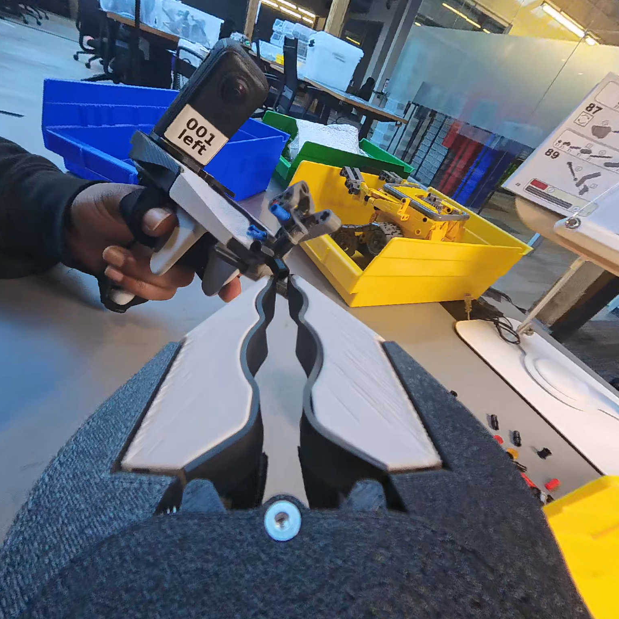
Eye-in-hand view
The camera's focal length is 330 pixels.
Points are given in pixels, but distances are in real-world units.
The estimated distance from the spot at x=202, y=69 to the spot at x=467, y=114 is 5366 mm.
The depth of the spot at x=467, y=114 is 4501 mm.
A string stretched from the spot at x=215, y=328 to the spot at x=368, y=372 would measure 48 mm.
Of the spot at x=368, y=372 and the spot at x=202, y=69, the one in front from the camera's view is the spot at x=368, y=372.
